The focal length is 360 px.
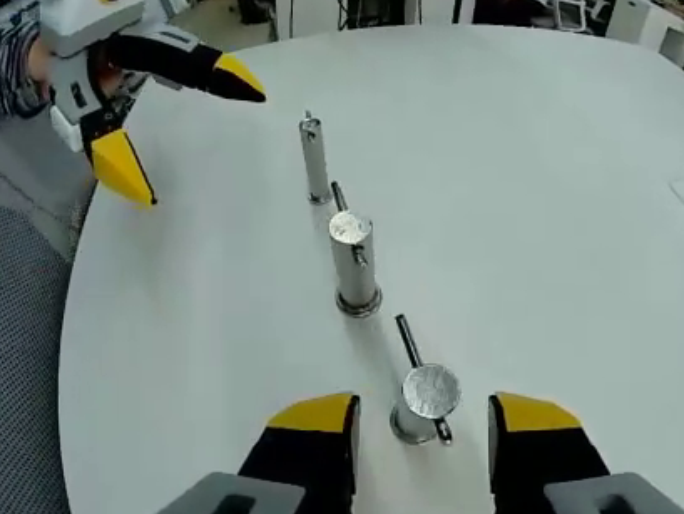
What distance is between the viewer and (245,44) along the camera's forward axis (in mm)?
2372

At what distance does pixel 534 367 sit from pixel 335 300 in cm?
12.0

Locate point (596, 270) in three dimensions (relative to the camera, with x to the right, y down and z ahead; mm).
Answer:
(174, 11, 199)

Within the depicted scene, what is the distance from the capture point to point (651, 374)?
149mm

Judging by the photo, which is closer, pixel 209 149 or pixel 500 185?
pixel 500 185

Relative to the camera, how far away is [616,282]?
0.627ft

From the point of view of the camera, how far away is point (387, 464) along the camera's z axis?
5.92 inches

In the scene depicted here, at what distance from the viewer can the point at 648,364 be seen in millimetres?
153

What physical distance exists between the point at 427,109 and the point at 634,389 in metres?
0.302

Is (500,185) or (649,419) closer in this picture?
(649,419)

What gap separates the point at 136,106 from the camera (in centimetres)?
39.5

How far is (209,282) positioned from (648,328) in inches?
11.59

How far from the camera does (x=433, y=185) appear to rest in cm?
25.7

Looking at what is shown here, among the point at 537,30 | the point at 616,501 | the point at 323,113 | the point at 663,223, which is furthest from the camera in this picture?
the point at 537,30

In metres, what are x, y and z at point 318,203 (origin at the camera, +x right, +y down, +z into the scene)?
(-0.017, -0.038, 0.254)

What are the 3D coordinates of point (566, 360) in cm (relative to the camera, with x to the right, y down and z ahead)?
(12.5, 6.2, 16.7)

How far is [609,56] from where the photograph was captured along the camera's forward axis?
0.458 m

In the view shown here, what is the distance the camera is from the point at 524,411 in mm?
87

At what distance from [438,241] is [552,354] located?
102mm

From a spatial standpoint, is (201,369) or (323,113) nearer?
(201,369)

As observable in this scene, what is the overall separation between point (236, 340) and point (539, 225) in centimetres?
21.8

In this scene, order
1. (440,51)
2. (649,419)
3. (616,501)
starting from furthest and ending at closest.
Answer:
1. (440,51)
2. (649,419)
3. (616,501)

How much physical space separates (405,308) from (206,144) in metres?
0.246
